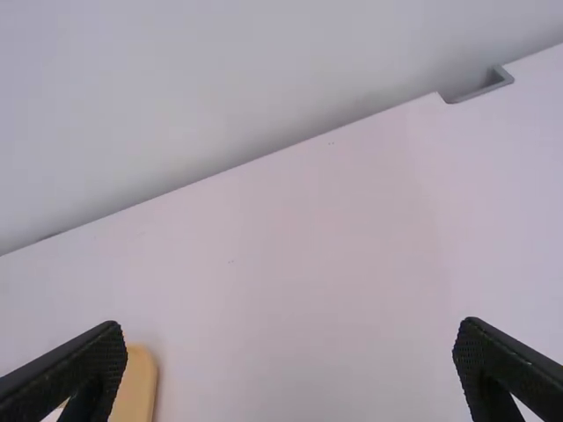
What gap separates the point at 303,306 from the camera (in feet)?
0.899

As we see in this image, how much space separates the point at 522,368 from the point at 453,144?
288mm

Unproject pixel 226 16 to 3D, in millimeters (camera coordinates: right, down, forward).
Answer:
(-57, -181, 312)

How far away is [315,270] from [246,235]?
86 mm

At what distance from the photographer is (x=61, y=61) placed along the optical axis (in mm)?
323

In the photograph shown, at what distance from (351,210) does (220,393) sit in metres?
0.185

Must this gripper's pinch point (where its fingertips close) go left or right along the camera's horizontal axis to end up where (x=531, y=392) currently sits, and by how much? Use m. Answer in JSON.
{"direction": "right", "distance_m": 0.047}

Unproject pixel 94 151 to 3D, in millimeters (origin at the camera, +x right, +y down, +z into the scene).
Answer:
(-230, -74, 402)

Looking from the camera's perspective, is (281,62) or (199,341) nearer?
(199,341)

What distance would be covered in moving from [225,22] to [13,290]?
408 millimetres

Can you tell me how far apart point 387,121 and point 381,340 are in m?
0.232

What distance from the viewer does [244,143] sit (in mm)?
420

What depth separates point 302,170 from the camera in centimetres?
36.9

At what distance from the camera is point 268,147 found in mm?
427

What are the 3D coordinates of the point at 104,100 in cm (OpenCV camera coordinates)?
(-19.4, -11.9, 35.7)

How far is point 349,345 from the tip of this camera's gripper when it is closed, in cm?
16.5

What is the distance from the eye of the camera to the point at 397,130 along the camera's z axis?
1.165 feet

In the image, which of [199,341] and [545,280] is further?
[199,341]

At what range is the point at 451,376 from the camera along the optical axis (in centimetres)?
21.1

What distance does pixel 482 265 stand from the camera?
0.244 m

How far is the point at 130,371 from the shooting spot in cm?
28.7

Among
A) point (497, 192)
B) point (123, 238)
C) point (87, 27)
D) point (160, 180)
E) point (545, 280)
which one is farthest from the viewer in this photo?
point (160, 180)

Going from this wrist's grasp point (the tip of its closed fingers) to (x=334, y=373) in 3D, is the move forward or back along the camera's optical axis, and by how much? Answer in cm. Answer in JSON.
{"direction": "forward", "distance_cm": 14.1}

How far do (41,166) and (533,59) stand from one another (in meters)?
0.561

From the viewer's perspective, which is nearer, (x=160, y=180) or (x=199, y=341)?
(x=199, y=341)

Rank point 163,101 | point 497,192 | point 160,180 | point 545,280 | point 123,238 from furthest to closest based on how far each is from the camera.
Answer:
point 160,180 → point 123,238 → point 163,101 → point 497,192 → point 545,280

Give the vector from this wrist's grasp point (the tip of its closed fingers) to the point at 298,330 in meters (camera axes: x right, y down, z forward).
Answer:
(0.007, 0.054, 0.169)
